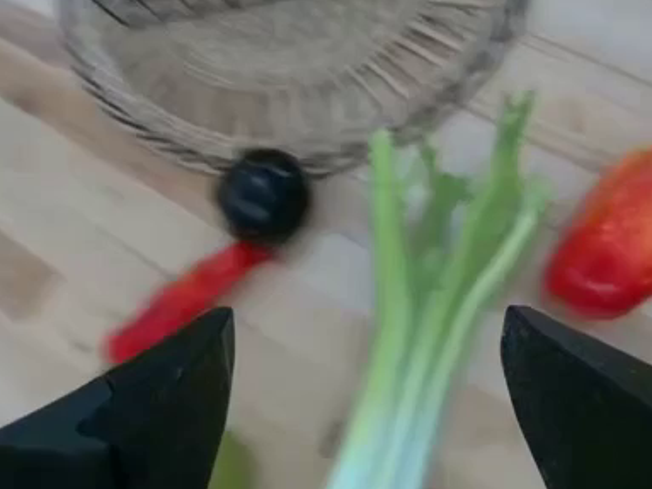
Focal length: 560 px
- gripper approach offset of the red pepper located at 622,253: 17.5 centimeters
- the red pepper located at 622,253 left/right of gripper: right
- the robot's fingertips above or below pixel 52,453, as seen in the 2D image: above
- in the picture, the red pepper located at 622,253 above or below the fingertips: above
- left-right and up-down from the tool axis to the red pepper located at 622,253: right: 15.0 centimeters, down: 5.7 centimeters
